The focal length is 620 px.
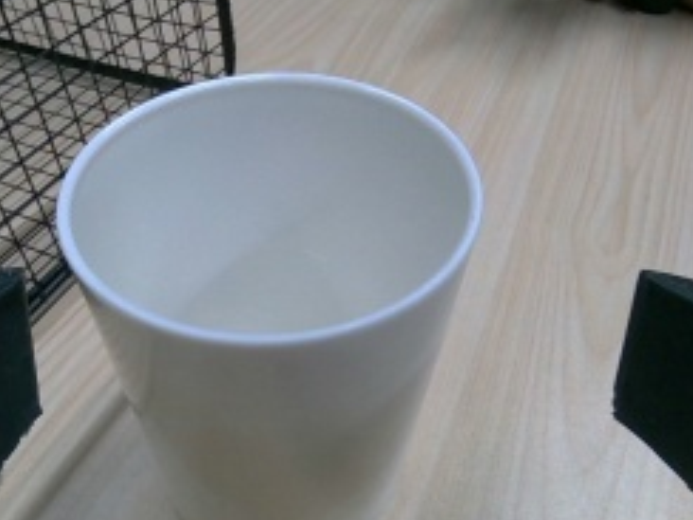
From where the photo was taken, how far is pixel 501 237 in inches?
9.88

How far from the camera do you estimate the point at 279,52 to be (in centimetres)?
35.6

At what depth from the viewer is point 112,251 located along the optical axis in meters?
0.12

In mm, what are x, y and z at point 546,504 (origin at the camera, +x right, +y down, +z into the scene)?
(53, 66, 175)

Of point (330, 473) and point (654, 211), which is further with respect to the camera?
point (654, 211)

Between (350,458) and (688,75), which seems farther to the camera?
(688,75)

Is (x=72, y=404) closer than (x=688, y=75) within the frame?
Yes

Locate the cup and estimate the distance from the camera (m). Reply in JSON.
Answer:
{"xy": [274, 308], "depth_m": 0.175}

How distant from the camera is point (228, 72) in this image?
28.8 cm

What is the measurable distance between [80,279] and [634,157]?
0.883ft

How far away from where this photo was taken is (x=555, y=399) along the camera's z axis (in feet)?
0.65

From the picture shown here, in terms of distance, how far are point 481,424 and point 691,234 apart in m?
0.13

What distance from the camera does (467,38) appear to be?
373 millimetres

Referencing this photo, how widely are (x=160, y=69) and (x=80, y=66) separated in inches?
1.78

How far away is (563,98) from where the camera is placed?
32.6 centimetres

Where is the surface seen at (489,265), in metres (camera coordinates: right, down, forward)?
(0.053, 0.002, 0.239)

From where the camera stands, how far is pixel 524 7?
40.4 cm

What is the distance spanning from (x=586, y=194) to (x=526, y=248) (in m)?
0.05
